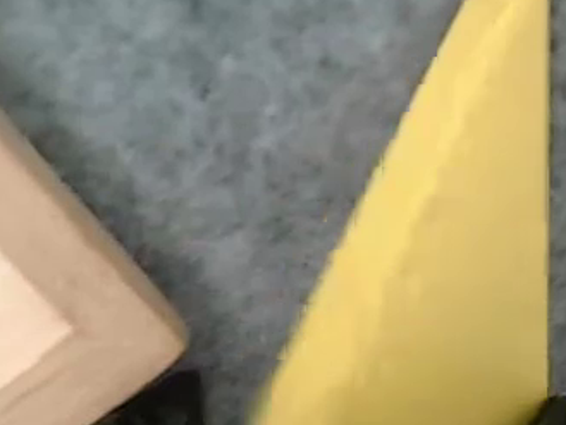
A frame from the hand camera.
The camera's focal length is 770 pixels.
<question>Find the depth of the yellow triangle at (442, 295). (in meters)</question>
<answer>around 0.110 m</answer>
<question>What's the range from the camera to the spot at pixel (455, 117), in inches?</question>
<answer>around 4.0 in</answer>
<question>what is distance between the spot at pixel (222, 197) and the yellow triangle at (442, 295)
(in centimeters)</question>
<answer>around 3.4 cm</answer>
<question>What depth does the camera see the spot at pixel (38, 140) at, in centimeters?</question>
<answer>around 10.3 cm</answer>
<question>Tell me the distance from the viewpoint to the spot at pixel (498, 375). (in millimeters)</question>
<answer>around 119 mm</answer>
